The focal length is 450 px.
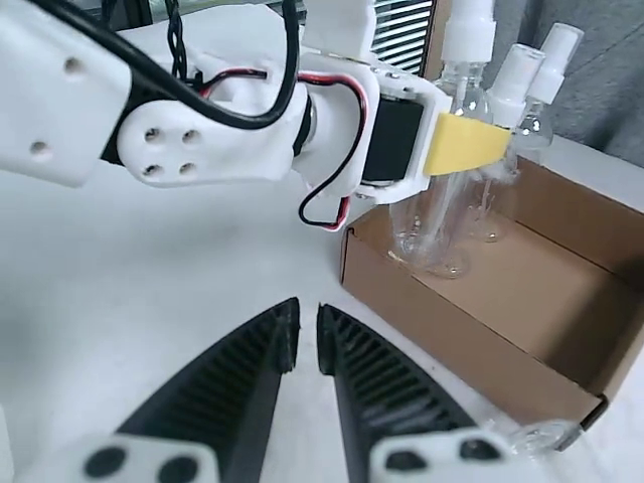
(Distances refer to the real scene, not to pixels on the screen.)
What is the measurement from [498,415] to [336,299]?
0.118 metres

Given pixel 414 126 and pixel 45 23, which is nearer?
pixel 45 23

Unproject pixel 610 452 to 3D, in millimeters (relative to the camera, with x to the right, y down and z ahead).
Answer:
(149, 113, 243)

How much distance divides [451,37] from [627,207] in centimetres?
19.5

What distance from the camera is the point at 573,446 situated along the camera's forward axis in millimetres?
244

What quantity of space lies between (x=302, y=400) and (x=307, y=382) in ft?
0.036

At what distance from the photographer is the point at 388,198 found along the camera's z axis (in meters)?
0.183

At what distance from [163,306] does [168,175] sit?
16.8 cm

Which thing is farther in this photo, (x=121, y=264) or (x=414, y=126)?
(x=121, y=264)

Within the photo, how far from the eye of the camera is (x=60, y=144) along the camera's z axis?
0.379 ft

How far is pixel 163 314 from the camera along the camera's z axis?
276 mm

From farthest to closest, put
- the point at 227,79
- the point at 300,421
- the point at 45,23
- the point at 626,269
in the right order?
the point at 626,269 → the point at 300,421 → the point at 227,79 → the point at 45,23

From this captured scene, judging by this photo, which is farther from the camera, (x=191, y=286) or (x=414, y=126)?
(x=191, y=286)

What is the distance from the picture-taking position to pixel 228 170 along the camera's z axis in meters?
0.144

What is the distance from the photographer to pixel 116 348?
0.257m

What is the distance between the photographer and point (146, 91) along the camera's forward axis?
120mm

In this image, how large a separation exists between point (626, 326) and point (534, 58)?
189mm

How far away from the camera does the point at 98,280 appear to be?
0.292 meters

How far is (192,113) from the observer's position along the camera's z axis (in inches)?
4.99

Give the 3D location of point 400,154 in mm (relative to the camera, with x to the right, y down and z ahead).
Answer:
(27, -34, 178)

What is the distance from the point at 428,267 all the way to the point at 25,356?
25.5 cm

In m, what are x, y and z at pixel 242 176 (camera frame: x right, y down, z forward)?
(-0.029, -0.021, 0.149)

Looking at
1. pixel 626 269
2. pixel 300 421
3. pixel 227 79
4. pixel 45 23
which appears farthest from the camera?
pixel 626 269
